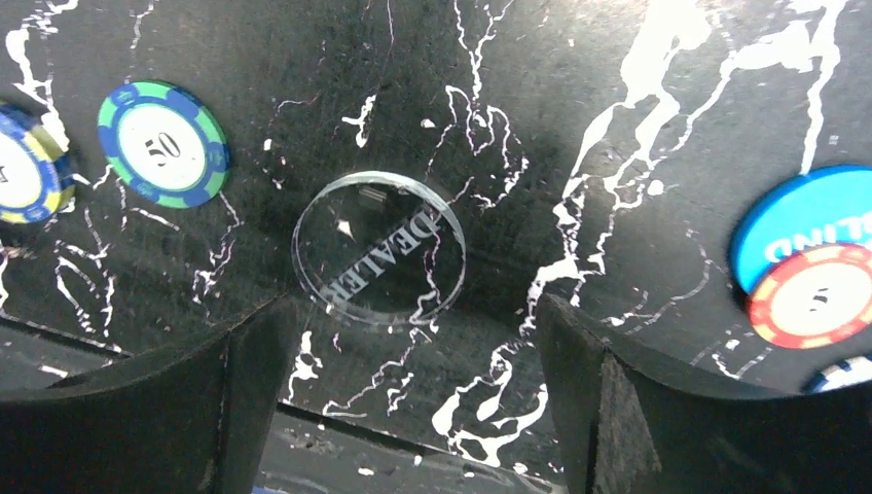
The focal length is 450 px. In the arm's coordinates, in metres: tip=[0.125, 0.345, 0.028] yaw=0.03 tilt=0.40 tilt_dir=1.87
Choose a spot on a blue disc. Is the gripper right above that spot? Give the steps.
Blue disc: at (812, 213)
Spot straight below the gripper: (417, 289)
Offset right in the picture ≈ 0.119 m
Offset up in the picture ≈ 0.034 m
Picture right, in the arm's axes = (cos(yaw), sin(yaw)) = (cos(0.03), sin(0.03)) = (1.000, 0.030)
Picture up, in the arm's axes = (-sin(yaw), cos(yaw)) = (-0.030, 1.000)
Move = offset right · picture right + offset up · picture up = 0.119 · (1.000, 0.030) + 0.034 · (-0.030, 1.000) = (0.118, 0.038) m
Goal = tip + move = (0.125, 0.345) + (0.118, 0.038) = (0.243, 0.383) m
Distance to move = √(0.118² + 0.038²) = 0.124 m
Lined up (within 0.02 m)? 0.124 ≥ 0.02, so no
